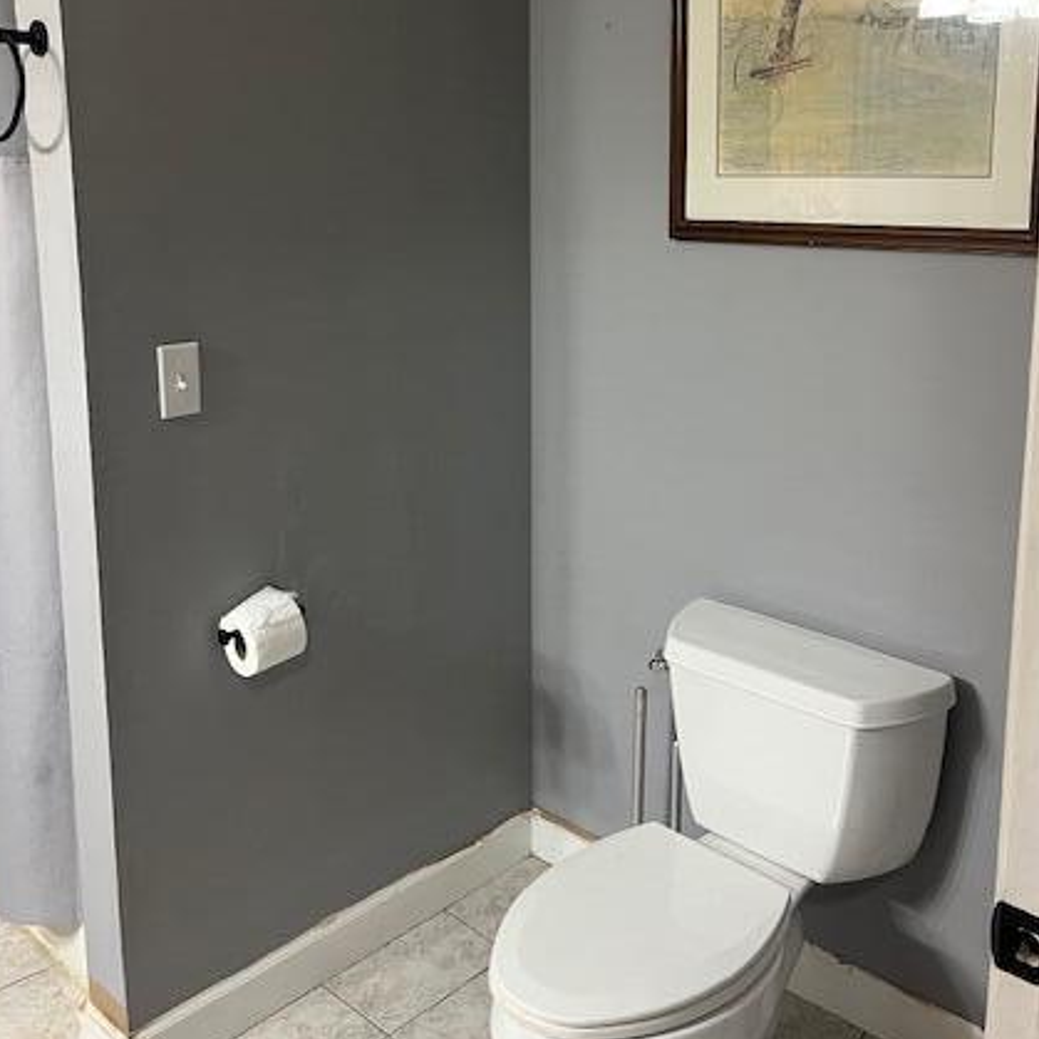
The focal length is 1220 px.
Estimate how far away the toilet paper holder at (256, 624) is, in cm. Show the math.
Edge pixels: (216, 628), (307, 628)
Actual span ≈ 14.7 cm
Apparent span = 307 - 216 = 91 px
Depth = focal length * actual span / apparent span = 1220 * 14.7 / 91 = 197.1 cm
